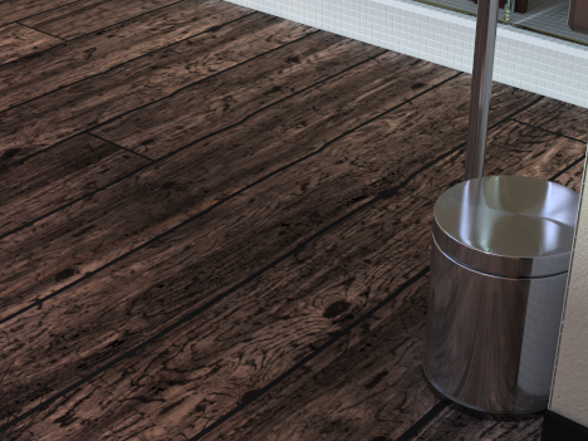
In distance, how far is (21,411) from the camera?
5.17 ft

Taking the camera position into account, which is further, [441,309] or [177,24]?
[177,24]

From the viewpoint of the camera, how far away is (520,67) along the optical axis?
7.95ft

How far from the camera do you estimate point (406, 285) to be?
181 cm

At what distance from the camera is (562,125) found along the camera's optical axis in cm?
229

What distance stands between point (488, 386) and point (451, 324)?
4.0 inches

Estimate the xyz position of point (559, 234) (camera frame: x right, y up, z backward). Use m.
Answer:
(0.34, -0.02, -1.40)

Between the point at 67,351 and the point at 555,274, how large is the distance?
29.2 inches

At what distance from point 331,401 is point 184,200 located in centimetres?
62

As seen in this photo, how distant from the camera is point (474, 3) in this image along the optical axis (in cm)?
246

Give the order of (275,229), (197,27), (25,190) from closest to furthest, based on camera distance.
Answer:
(275,229) < (25,190) < (197,27)

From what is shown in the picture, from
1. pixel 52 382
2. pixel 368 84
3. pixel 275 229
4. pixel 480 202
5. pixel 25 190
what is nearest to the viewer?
pixel 480 202

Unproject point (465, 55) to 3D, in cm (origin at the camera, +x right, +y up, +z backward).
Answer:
(39, 37, -251)

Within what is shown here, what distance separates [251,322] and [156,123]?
0.73 metres

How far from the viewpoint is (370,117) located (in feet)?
7.68

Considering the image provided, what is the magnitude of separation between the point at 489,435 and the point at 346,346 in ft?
0.89

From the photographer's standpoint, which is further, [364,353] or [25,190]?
[25,190]

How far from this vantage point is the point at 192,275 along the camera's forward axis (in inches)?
72.7

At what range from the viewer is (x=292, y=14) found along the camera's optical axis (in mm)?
2821

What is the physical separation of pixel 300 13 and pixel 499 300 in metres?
1.55

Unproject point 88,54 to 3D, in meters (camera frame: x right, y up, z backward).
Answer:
(-0.49, 0.40, -2.66)

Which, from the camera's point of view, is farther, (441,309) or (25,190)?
(25,190)

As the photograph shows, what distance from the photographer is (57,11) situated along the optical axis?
291cm
